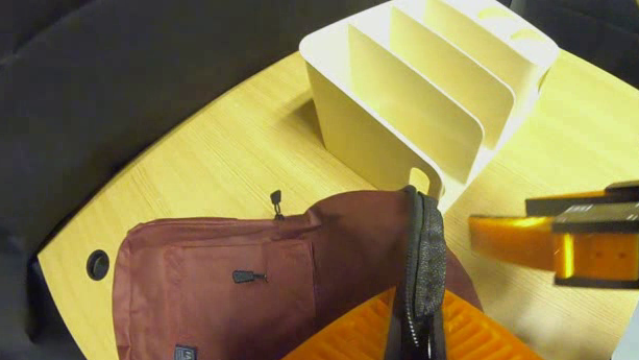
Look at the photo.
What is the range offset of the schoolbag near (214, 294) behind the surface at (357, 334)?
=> 19.9 centimeters.
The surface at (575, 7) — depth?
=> 77.1 centimeters.
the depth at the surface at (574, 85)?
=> 51.7 centimeters.
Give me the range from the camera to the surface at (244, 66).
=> 55.1 centimeters.
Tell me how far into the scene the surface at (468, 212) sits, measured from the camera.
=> 39.8 centimeters.
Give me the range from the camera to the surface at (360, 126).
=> 35.9 centimeters.
